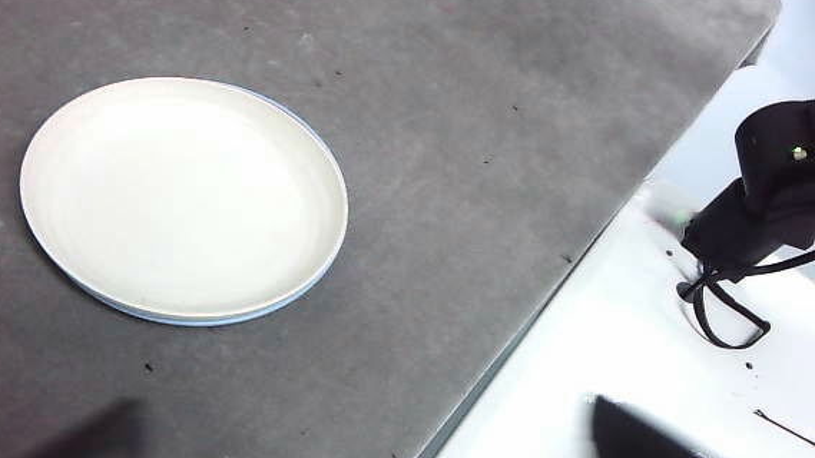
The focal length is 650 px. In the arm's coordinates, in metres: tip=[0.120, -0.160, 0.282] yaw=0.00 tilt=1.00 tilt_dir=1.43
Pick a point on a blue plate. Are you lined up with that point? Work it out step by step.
Blue plate: at (191, 319)
Where the gripper would land if it went straight down: below the image
Offset right in the image ≈ -0.059 m
Offset up in the image ≈ 0.152 m
Image right, in the arm's axes = (cos(yaw), sin(yaw)) = (cos(0.00), sin(0.00)) = (1.000, 0.000)
Image up, in the arm's axes = (-sin(yaw), cos(yaw)) = (0.000, 1.000)
Move = offset right * image right + offset up * image up = -0.059 * (1.000, 0.000) + 0.152 * (0.000, 1.000) = (-0.059, 0.152) m
Goal = tip + move = (0.120, -0.160) + (-0.059, 0.152) = (0.061, -0.008) m
Length of the move = sqrt((-0.059)^2 + 0.152^2) = 0.163 m
Lined up (within 0.02 m)? 0.163 >= 0.02, so no
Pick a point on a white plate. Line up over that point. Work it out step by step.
White plate: at (182, 199)
Where the gripper would land if it went straight down: below the image
Offset right in the image ≈ -0.079 m
Offset up in the image ≈ 0.245 m
Image right, in the arm's axes = (cos(yaw), sin(yaw)) = (cos(0.00), sin(0.00)) = (1.000, 0.000)
Image up, in the arm's axes = (-sin(yaw), cos(yaw)) = (0.000, 1.000)
Move = offset right * image right + offset up * image up = -0.079 * (1.000, 0.000) + 0.245 * (0.000, 1.000) = (-0.079, 0.245) m
Goal = tip + move = (0.120, -0.160) + (-0.079, 0.245) = (0.041, 0.085) m
Length of the move = sqrt((-0.079)^2 + 0.245^2) = 0.257 m
Already lined up (within 0.02 m)? 0.257 >= 0.02, so no
